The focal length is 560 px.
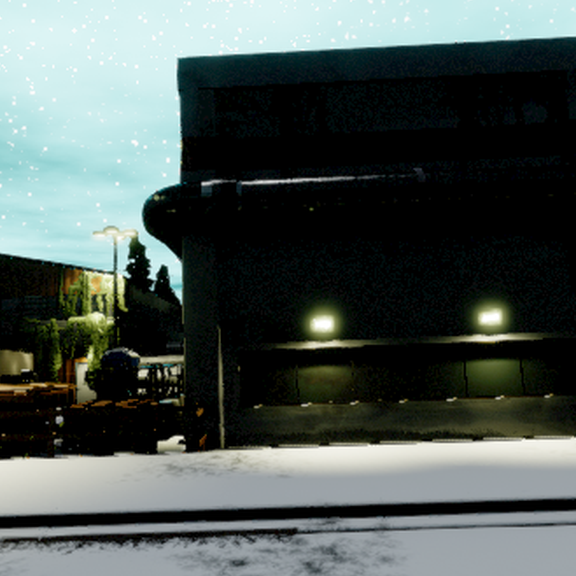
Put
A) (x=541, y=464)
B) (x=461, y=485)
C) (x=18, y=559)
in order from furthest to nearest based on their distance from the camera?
(x=541, y=464)
(x=461, y=485)
(x=18, y=559)

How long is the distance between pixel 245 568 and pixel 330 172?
11285mm

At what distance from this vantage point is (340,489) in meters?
9.55

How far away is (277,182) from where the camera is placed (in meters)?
14.5

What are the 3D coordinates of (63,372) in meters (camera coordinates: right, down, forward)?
(-13.07, 4.82, 32.09)

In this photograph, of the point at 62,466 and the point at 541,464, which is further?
the point at 62,466

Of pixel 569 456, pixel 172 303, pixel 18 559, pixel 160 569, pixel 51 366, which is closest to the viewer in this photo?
pixel 160 569

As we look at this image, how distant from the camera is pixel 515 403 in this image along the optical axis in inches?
598

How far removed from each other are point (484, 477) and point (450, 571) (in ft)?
12.8

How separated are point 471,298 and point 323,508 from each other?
28.7 feet

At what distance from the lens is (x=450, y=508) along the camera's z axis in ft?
28.3

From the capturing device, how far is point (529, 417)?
15.2 metres

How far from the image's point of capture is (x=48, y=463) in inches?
504

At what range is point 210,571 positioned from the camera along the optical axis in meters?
6.78

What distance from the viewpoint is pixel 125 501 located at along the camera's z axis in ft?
29.8

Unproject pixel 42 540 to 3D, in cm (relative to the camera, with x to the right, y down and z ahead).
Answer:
(-354, 361, 806)

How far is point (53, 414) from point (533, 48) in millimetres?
16358

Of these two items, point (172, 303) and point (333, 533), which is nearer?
point (333, 533)

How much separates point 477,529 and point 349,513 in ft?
5.83

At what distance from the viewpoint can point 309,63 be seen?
15935mm

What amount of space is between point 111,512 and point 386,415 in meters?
8.40

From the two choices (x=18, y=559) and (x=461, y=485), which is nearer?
(x=18, y=559)

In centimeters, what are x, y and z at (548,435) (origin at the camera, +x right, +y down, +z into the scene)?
(671, 377, 1512)
